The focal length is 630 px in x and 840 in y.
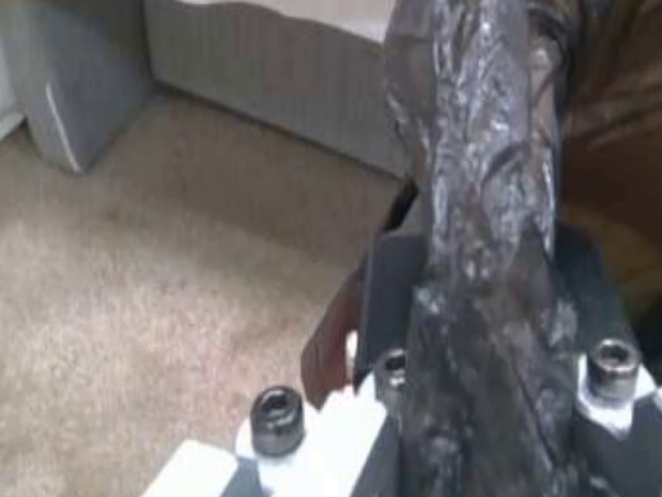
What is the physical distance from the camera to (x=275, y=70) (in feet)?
2.215

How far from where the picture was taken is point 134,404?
23.15 inches

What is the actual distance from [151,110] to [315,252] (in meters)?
0.269

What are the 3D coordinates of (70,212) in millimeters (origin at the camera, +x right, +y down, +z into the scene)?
(-278, -31, 722)

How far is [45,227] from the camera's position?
712 mm

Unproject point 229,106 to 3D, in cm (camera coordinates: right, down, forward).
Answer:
(-11.3, -12.2, 73.4)

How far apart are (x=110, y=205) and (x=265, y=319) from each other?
220mm

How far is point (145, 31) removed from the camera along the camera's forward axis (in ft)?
2.441

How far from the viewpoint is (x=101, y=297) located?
0.652 metres

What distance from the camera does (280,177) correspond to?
2.386 ft

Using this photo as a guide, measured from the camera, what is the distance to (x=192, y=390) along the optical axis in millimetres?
592

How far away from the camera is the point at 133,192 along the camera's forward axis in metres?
0.734

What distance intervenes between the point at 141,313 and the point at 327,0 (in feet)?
1.040

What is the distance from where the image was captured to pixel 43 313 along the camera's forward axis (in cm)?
65.0

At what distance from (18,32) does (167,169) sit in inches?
7.11

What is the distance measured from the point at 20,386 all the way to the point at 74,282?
0.093 metres

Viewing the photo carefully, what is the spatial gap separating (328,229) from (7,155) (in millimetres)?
379

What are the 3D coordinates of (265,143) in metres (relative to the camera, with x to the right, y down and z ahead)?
(-0.075, -0.093, 0.757)
